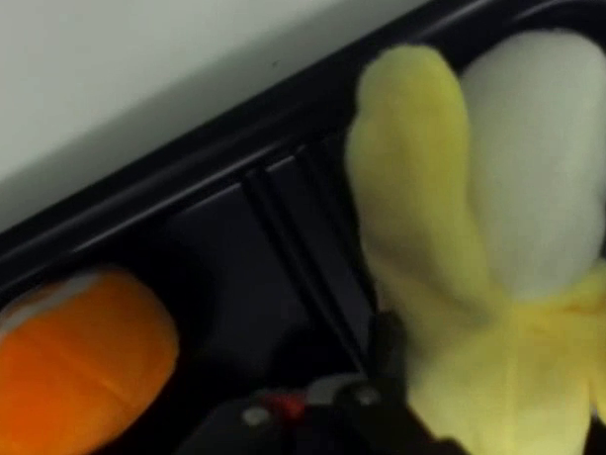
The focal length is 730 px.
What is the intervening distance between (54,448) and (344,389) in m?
0.097

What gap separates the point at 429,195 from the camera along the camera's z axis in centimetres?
14.9

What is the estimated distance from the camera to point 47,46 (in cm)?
21.8

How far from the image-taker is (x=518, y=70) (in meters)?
0.156

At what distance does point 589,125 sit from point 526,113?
0.55 inches

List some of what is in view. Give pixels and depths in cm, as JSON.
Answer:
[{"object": "soft peeled-banana toy", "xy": [505, 338], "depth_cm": 15.3}]

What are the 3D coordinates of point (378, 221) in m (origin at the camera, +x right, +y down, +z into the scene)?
(0.017, -0.001, 0.158)

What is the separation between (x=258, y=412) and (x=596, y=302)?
3.29 inches

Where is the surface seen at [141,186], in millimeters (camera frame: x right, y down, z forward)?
(-40, -10, 190)

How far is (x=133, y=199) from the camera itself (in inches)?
7.50

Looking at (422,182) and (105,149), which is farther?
(105,149)

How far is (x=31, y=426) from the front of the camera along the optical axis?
18.6 centimetres

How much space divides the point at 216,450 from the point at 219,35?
0.132 meters

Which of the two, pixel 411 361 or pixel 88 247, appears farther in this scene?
pixel 88 247

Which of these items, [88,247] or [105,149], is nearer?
[88,247]

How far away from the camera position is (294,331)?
0.711 ft

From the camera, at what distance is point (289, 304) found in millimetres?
215

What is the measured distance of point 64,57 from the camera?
0.218 m
